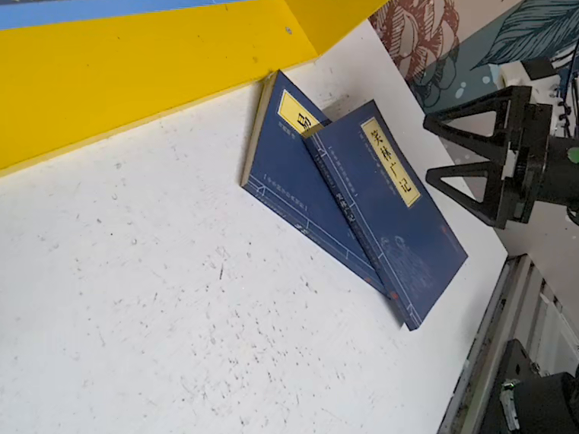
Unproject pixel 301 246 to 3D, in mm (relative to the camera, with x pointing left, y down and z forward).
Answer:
(-8, 21, 426)

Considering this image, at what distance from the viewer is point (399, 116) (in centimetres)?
68.1

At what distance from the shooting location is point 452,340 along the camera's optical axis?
1.785 feet

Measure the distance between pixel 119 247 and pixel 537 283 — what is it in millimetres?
669

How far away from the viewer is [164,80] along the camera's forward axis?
0.365 meters

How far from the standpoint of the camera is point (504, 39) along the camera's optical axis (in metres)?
0.723

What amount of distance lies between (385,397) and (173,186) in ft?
0.764

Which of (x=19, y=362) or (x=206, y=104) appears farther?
(x=206, y=104)

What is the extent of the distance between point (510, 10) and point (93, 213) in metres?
0.640

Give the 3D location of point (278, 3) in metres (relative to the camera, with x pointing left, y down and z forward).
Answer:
(0.013, -0.216, 0.535)

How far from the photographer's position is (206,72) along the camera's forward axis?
1.325ft

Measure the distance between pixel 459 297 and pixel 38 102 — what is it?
476mm

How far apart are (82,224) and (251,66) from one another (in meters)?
0.230

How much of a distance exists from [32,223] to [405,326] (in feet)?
1.127

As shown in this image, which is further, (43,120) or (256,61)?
(256,61)

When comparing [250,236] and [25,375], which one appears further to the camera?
[250,236]

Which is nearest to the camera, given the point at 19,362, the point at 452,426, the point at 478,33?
the point at 19,362

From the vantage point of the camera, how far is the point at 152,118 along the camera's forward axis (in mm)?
351

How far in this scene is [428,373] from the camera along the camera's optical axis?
0.491 metres

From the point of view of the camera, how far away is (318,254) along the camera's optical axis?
0.438 meters

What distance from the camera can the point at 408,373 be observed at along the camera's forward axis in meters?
0.468

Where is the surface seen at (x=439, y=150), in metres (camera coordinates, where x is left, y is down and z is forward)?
(-0.206, -0.091, 0.733)

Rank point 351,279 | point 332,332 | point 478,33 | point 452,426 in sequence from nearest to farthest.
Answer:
point 332,332 → point 351,279 → point 452,426 → point 478,33
